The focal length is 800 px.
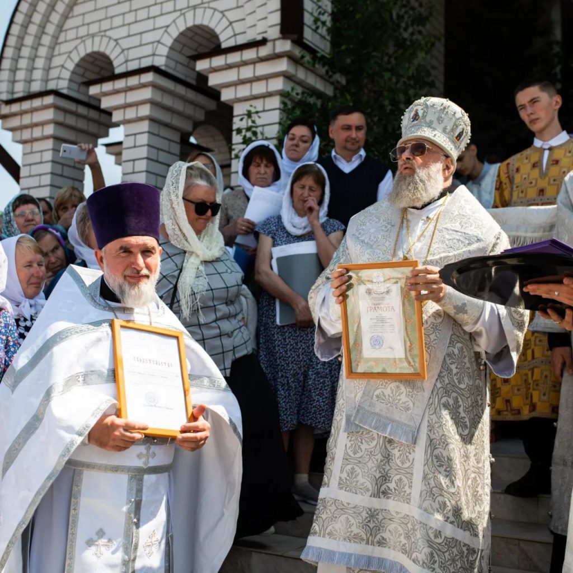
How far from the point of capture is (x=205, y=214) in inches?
172

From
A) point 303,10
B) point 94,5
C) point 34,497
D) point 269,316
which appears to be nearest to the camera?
point 34,497

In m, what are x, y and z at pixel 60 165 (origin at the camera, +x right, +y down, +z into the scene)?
(-3.18, -1.70, 11.23)

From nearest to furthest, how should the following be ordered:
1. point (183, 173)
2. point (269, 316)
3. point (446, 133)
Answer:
point (446, 133) → point (183, 173) → point (269, 316)

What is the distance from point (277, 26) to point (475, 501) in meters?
7.07

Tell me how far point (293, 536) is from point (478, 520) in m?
1.88

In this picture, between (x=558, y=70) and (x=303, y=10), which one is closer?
(x=303, y=10)

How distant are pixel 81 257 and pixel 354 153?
2191 mm

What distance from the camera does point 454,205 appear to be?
11.8 ft

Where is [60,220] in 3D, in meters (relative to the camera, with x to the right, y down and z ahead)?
(-1.87, -0.54, 6.59)

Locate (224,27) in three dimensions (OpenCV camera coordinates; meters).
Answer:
(-0.76, -3.17, 9.77)

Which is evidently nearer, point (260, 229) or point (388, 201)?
point (388, 201)

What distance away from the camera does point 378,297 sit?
10.7 feet

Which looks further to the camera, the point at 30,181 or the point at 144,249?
the point at 30,181

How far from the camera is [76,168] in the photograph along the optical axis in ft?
37.6

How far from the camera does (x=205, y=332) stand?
432 centimetres

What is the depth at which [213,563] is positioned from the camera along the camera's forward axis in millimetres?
3441

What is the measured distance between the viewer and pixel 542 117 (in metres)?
5.26

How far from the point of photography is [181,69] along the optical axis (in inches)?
414

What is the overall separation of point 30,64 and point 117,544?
995 cm

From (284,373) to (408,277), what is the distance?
2.14m

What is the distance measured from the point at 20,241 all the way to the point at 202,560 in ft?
7.76

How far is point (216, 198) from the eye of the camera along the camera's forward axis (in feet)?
14.6
